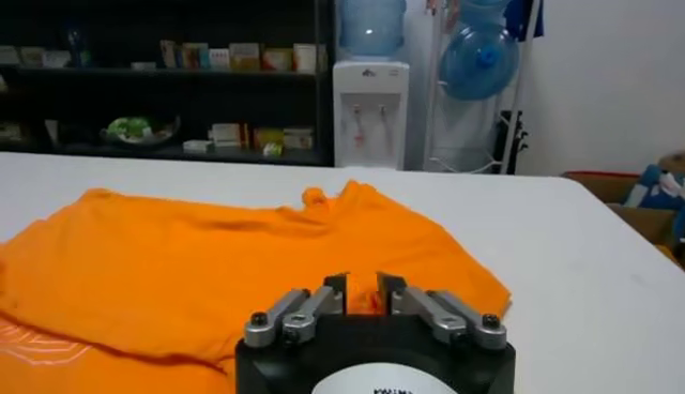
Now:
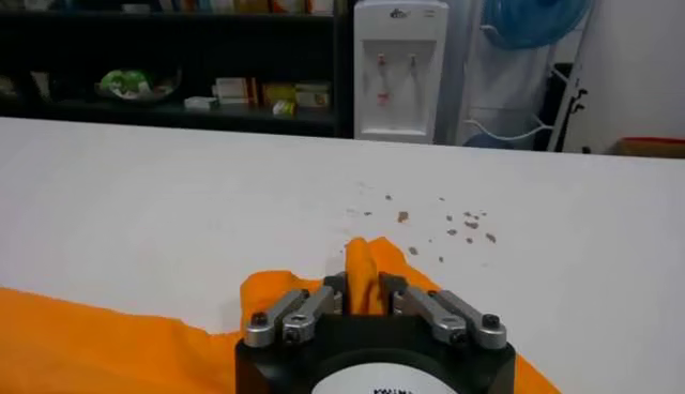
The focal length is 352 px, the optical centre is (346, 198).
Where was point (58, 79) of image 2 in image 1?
[66, 126]
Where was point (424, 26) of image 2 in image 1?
[390, 82]
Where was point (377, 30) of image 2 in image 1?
[352, 85]
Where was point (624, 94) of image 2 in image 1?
[561, 135]
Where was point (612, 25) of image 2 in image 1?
[544, 80]
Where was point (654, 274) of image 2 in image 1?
[495, 231]
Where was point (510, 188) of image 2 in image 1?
[429, 193]
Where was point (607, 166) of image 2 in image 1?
[494, 180]
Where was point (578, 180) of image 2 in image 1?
[473, 188]
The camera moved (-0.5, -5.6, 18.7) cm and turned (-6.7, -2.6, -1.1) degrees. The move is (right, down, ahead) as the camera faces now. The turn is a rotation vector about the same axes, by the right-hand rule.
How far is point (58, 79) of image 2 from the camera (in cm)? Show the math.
Same point in image 1: (66, 126)
Lens distortion: small
Corrected for the turn = (66, 126) rotated by (6.7, 2.6, 1.1) degrees = (85, 80)
Parallax in x = 85 - 58 = 27 px
Pixels from centre = 85 - 346 = -261 px
Depth = (focal length * move right - pixels from centre * move ahead) / parallax = (352 * (-0.5) - (-261) * 18.7) / 27 = (-176 - (-4880.7)) / 27 = 4704.7 / 27 = 174.2 cm
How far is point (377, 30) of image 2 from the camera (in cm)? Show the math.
Same point in image 1: (352, 85)
Lens distortion: small
Corrected for the turn = (352, 85) rotated by (6.7, 2.6, 1.1) degrees = (371, 38)
Parallax in y = 38 - 30 = 8 px, too small to triangulate
Depth by eye ~ 114.2 cm
